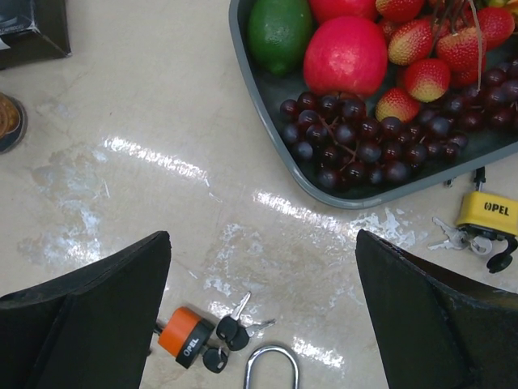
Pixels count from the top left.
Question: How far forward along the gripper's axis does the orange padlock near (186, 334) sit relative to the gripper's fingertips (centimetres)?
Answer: 1.5 centimetres

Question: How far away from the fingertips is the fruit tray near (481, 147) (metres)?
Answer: 0.269 metres

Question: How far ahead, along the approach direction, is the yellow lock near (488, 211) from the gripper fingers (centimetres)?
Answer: 10.1 centimetres

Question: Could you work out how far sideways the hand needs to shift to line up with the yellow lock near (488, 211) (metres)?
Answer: 0.213 metres right

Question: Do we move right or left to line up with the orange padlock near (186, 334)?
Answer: Left

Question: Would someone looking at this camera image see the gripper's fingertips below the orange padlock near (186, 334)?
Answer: No

